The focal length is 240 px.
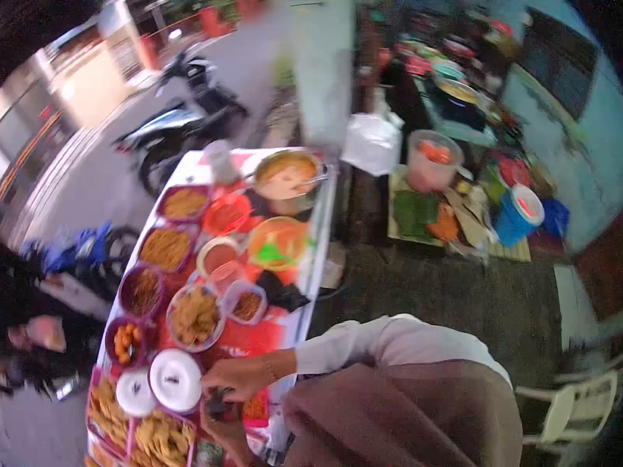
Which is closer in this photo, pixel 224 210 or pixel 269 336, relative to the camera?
pixel 269 336

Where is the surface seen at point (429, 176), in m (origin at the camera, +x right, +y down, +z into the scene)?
(0.616, -0.296, 1.111)

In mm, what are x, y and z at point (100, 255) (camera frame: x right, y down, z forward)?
(-1285, 125, 1032)

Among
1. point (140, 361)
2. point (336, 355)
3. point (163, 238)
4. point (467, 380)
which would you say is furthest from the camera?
point (163, 238)

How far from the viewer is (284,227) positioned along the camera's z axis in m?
0.89

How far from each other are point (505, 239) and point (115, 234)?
248.0 centimetres

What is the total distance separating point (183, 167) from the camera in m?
1.10

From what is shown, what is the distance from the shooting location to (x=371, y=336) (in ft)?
1.17

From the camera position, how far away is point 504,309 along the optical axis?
3.366 feet

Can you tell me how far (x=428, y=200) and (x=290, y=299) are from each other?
84.1 cm

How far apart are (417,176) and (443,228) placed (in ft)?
0.97

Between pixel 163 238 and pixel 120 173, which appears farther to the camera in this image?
pixel 120 173

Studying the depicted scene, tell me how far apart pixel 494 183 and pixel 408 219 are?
1.941ft

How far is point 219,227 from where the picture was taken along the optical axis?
87.9cm

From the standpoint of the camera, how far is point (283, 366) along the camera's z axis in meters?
0.33

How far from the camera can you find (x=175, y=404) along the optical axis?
522 millimetres

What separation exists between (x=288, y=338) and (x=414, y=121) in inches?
53.05

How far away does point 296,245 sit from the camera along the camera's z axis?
0.87 metres

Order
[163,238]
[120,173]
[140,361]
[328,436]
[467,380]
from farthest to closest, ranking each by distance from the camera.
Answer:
[120,173] > [163,238] > [140,361] > [328,436] > [467,380]

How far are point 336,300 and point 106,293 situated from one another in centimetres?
156.6

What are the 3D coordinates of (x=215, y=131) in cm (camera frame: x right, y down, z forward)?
(-84.5, -93.4, 189.8)

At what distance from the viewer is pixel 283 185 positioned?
0.88 m

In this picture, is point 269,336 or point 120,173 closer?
point 269,336
